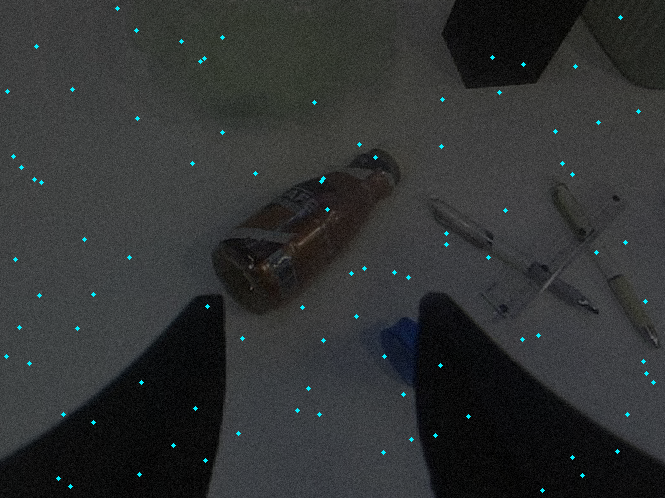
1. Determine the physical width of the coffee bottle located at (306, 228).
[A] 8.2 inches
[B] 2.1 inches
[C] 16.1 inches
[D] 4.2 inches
B
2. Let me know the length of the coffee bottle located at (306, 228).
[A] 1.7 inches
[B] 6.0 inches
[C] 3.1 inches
B
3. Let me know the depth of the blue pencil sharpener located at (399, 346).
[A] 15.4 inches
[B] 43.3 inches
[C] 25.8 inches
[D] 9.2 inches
A
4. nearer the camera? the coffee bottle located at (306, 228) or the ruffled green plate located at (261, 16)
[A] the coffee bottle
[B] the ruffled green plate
A
